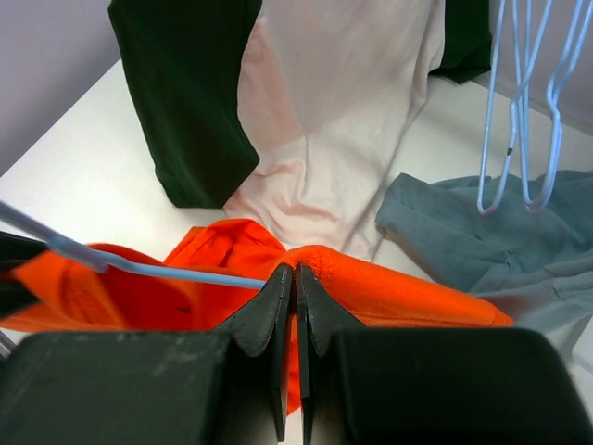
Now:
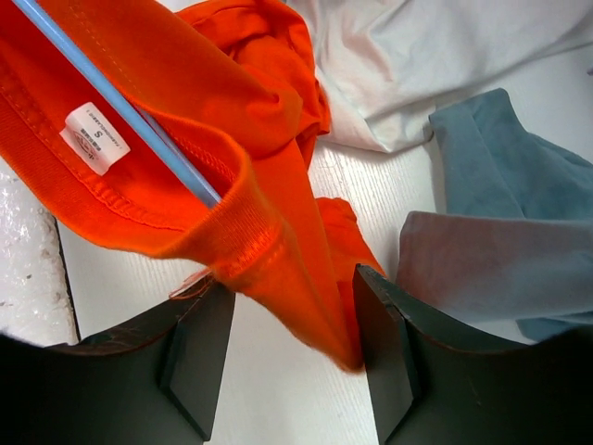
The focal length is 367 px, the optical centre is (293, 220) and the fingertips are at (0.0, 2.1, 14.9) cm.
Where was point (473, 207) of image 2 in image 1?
[448, 257]
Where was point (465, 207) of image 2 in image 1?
[443, 260]
